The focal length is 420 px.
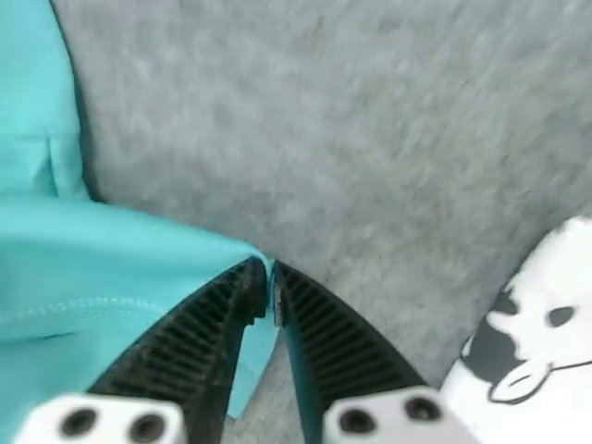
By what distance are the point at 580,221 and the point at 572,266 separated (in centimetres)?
1.5

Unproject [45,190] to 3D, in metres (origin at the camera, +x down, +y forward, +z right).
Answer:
(-0.009, 0.143, -0.083)

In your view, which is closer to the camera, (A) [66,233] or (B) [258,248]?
(A) [66,233]

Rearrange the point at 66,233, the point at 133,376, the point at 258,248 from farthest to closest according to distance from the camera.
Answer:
the point at 258,248 > the point at 66,233 > the point at 133,376

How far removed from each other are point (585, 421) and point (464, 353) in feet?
0.198

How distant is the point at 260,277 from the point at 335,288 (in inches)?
1.85

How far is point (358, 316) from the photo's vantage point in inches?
4.15

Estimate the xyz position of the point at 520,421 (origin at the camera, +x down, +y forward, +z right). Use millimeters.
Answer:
(83, 171, 93)

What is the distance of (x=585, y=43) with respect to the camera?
0.136 metres

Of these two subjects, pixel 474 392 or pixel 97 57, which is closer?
pixel 97 57

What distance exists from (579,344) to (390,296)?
0.069 meters

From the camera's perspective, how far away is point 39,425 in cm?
7.0

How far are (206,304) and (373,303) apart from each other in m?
0.080

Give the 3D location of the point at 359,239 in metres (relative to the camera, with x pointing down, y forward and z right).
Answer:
(0.008, 0.157, 0.026)

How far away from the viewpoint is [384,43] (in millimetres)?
135

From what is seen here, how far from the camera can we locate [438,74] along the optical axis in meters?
0.139

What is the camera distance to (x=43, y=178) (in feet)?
0.463

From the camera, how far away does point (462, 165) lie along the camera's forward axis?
0.148 m

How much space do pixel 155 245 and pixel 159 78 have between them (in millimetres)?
55

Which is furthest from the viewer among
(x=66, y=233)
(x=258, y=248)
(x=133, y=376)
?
(x=258, y=248)

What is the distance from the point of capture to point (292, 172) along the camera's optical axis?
14.8 cm

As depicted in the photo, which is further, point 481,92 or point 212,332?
point 481,92

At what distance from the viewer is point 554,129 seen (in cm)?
14.4
